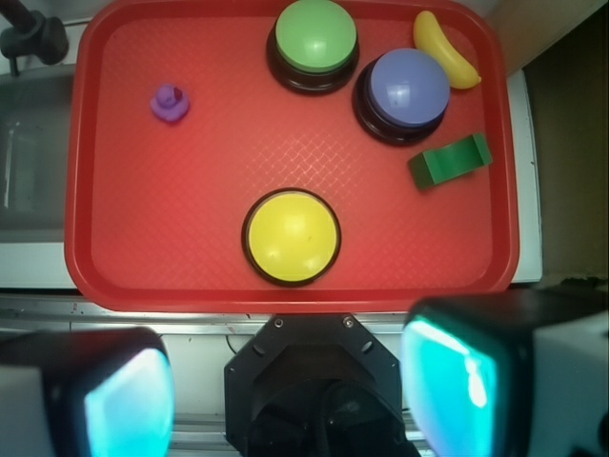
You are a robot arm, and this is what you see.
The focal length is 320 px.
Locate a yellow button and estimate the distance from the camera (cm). (291, 237), 24.6 centimetres
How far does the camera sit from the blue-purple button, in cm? around 25.7 centimetres
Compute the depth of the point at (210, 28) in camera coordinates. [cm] around 28.9 centimetres
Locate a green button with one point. (316, 36)
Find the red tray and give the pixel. (287, 298)
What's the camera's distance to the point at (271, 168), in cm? around 28.4 centimetres
